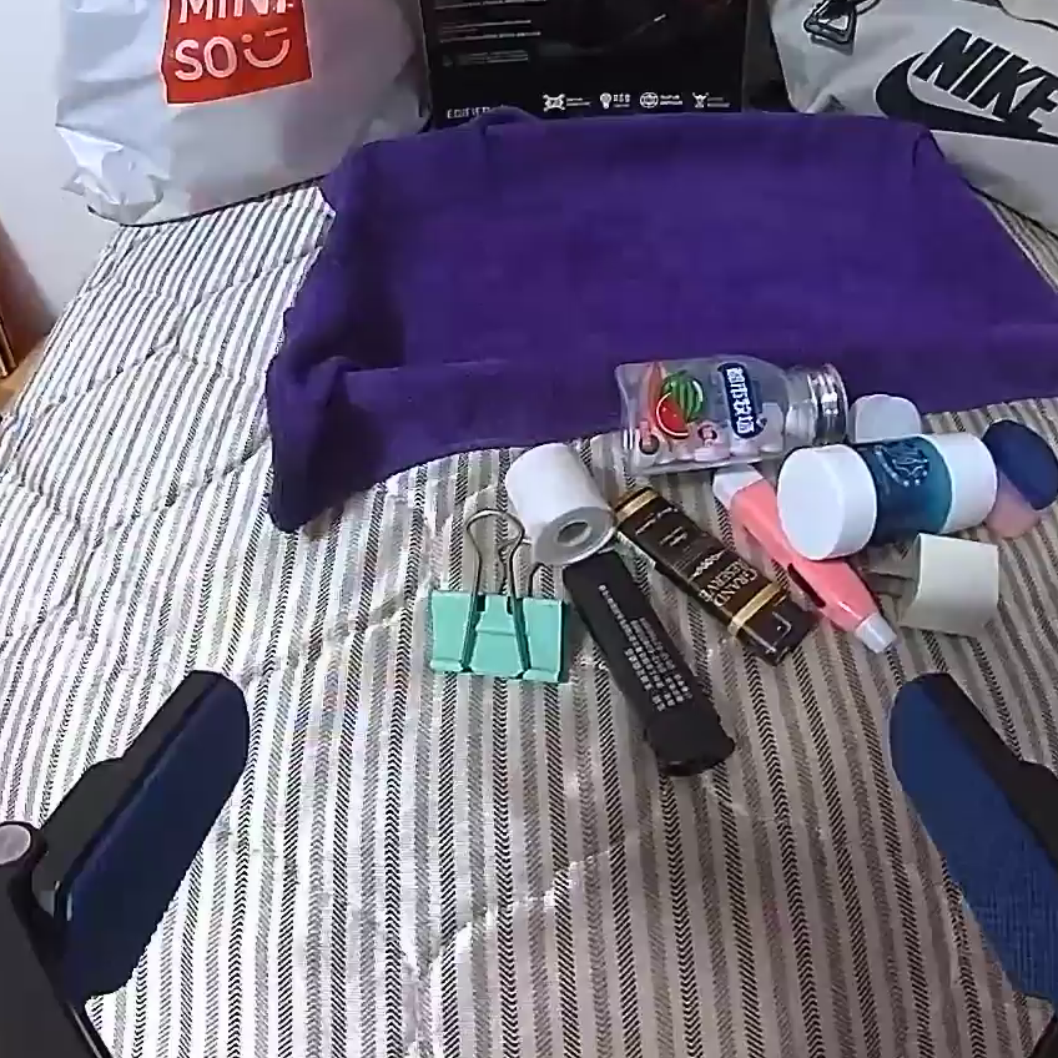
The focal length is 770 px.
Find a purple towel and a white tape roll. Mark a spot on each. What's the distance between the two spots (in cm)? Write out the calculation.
Purple towel: pixel (495, 260), depth ≈ 36.8 cm
White tape roll: pixel (558, 502), depth ≈ 24.5 cm
Offset across the image ≈ 11.6 cm
Depth offset = 36.8 − 24.5 = 12.3 cm
Total distance = √(offset across the image² + depth offset²) = √(11.6² + 12.3²) = 16.9 cm
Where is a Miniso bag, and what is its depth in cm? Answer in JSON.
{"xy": [232, 35], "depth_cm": 33.3}
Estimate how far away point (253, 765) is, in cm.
21.1
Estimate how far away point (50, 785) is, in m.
0.202
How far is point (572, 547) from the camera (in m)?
0.256
